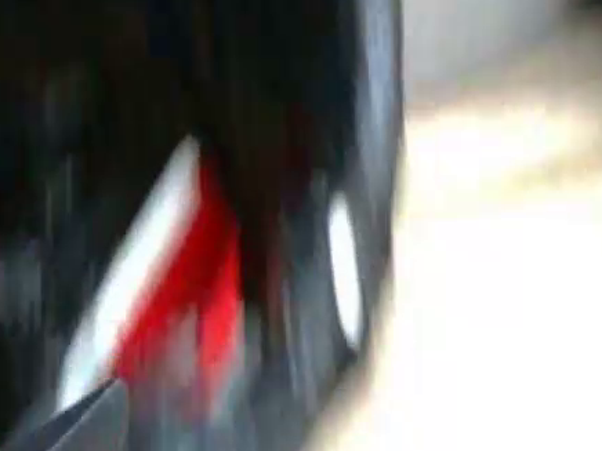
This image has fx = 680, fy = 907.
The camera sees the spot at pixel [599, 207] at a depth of 85.0 cm.
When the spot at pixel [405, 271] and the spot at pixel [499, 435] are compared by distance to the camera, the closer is the spot at pixel [499, 435].
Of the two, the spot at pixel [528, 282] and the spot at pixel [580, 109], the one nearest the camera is the spot at pixel [528, 282].
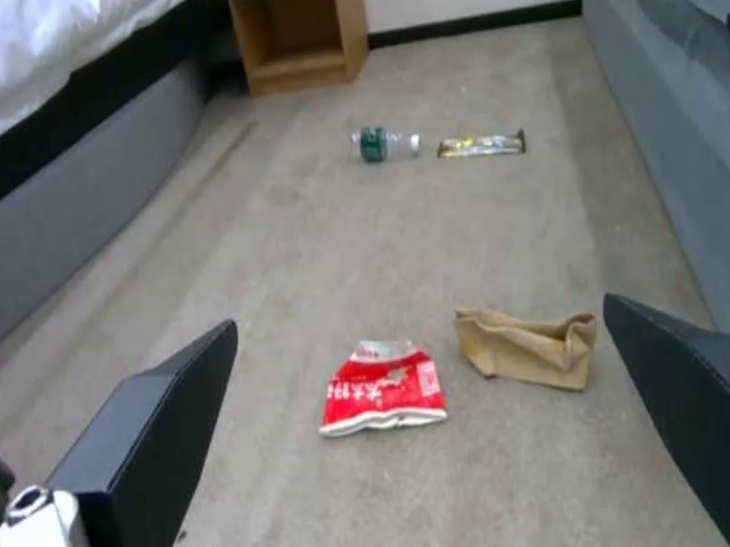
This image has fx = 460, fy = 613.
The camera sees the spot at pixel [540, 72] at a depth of 134.4 cm.
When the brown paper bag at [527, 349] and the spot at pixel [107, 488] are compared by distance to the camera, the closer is the spot at pixel [107, 488].
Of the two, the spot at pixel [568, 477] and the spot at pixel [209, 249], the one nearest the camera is the spot at pixel [568, 477].
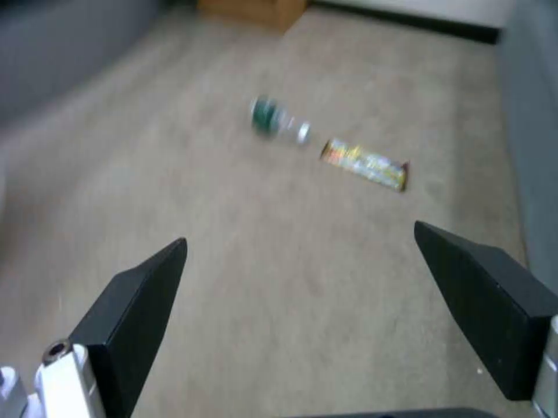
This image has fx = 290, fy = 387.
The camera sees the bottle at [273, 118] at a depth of 72.6 cm.
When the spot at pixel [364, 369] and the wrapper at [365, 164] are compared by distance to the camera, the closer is the spot at pixel [364, 369].
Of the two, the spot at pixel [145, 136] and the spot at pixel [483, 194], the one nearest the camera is the spot at pixel [483, 194].
